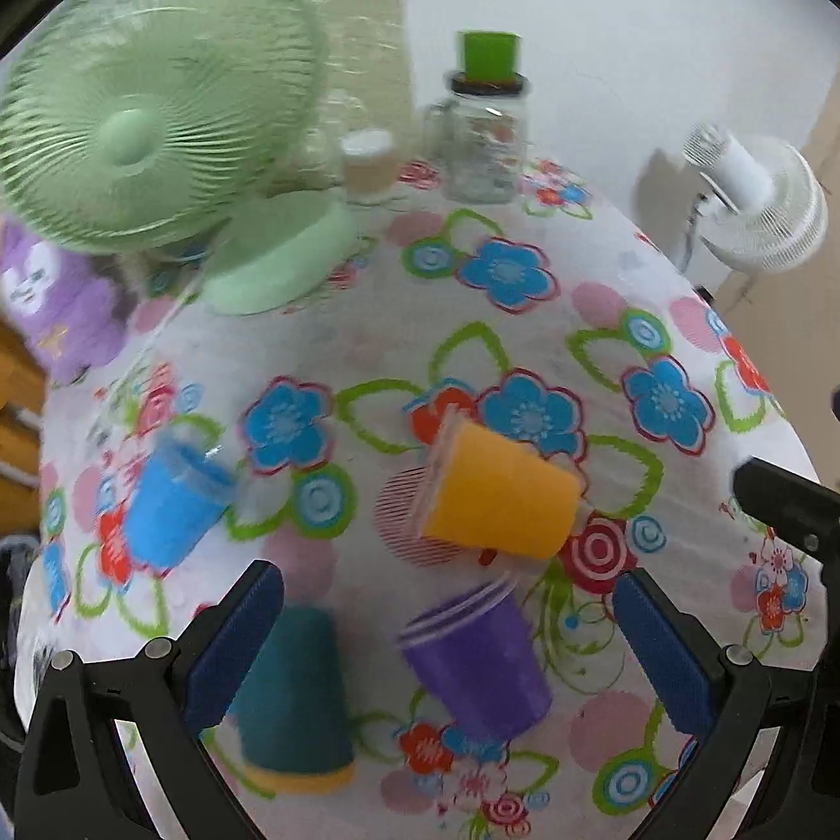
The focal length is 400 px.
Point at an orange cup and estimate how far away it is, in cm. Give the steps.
Location: (501, 498)
Opposite edges: (480, 549), (517, 441)
Size in the image = sqrt((517 - 480)**2 + (549 - 441)**2) = 114 px
True size ~ 6.0 cm
Depth = focal length * true size / size in the image = 400 * 6.0 / 114 = 21.1 cm
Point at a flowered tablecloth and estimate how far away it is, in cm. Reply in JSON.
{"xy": [507, 362], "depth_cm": 28.4}
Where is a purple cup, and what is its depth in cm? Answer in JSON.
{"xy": [475, 666], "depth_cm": 15.9}
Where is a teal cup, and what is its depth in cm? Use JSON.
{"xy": [297, 698], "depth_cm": 16.7}
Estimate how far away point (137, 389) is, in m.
0.292
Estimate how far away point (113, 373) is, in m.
0.301
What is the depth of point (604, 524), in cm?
23.9
